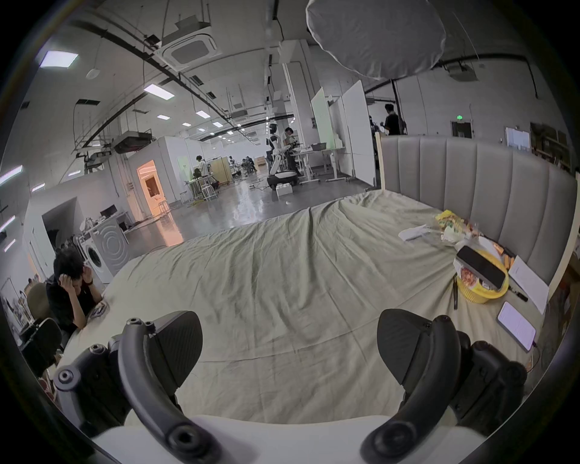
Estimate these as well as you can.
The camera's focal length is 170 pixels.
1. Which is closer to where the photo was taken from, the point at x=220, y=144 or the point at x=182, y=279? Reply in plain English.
Checking the point at x=220, y=144 against the point at x=182, y=279, the one with less depth is the point at x=182, y=279.
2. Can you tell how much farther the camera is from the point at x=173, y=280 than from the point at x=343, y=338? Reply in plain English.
The depth gap between the point at x=343, y=338 and the farther point at x=173, y=280 is 300 millimetres.
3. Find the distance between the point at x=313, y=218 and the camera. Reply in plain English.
Along the camera's viewing axis, the point at x=313, y=218 is 849 millimetres out.
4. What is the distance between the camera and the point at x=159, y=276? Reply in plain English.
Measured from the camera, the point at x=159, y=276 is 640 millimetres away.
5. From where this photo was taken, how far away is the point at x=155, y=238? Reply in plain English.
The point at x=155, y=238 sits 3195 millimetres from the camera.
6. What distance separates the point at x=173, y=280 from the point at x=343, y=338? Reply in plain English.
The estimated distance from the point at x=343, y=338 to the point at x=173, y=280 is 671 millimetres.
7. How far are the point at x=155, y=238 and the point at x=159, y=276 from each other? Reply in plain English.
A string stretched from the point at x=155, y=238 to the point at x=159, y=276 would measure 3588 millimetres.
